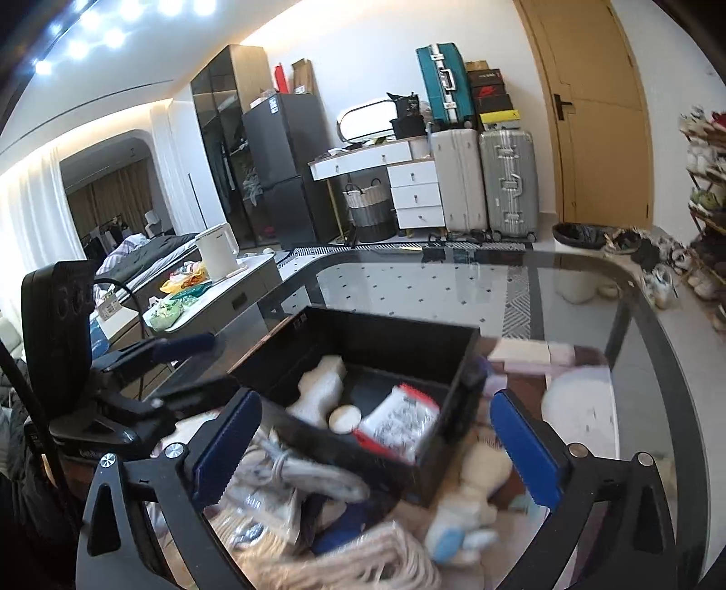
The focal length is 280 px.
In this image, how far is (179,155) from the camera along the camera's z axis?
8.094ft

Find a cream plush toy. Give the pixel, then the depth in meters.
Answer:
(468, 508), 0.126 meters

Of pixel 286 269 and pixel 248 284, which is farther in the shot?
pixel 286 269

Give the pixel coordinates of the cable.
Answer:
(295, 468)

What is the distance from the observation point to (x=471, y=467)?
0.160 meters

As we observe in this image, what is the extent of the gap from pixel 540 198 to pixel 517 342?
2.125 metres

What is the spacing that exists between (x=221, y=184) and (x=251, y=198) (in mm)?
510

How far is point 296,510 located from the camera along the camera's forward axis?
14.7cm

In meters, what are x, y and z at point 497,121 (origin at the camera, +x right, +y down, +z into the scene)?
(0.763, -1.218, 1.321)

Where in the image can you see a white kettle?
(217, 252)

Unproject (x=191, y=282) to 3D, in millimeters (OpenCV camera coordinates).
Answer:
(-867, -151, 1090)

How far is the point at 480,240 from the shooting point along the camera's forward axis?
1737 mm

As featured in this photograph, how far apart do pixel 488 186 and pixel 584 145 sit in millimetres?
979

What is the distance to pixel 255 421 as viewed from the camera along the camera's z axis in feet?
0.316

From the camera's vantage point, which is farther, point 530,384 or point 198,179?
point 198,179

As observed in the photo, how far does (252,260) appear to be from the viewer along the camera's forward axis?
3.955 feet

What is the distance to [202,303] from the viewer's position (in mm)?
885

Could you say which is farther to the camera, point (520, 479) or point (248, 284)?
point (248, 284)

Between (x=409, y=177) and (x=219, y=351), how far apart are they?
1.742 m

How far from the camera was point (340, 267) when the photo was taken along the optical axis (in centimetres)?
59.0

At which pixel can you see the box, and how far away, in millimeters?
[390,336], 231 millimeters
